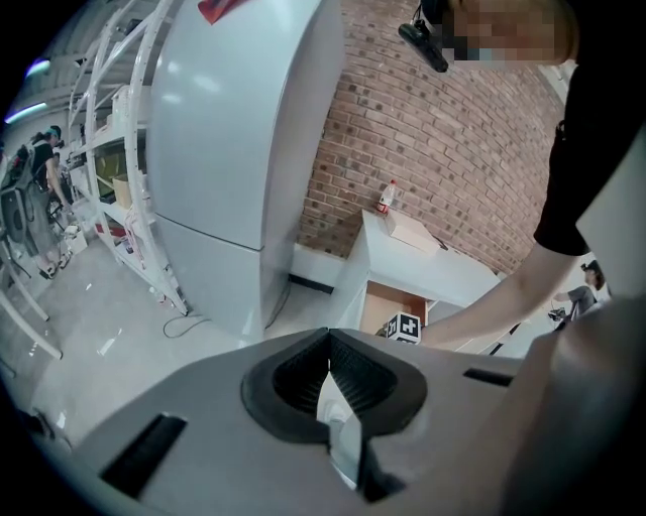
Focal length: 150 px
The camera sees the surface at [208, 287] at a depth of 56.2cm.
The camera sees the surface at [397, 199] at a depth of 84.5cm.
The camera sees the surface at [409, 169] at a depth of 74.3cm.
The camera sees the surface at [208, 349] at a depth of 63.2cm.
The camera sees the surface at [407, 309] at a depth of 61.6cm.
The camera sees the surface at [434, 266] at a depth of 59.3cm.
